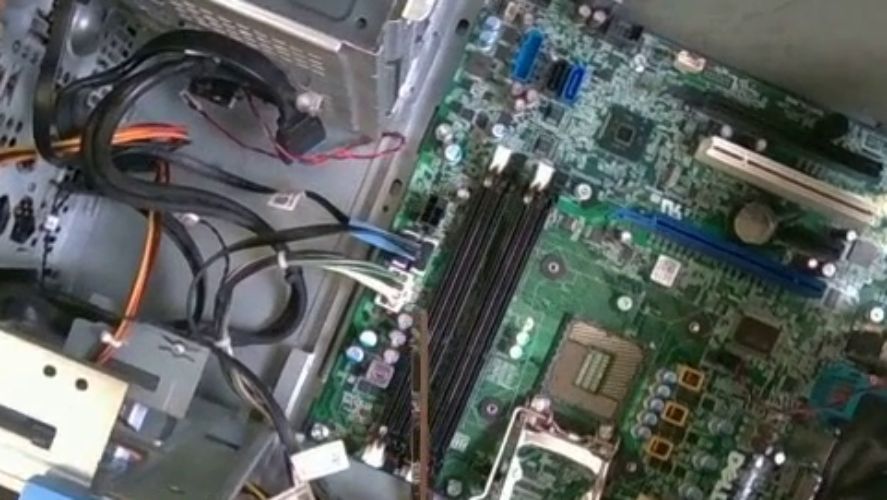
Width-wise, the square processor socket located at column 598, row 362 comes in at 4.0 centimeters.
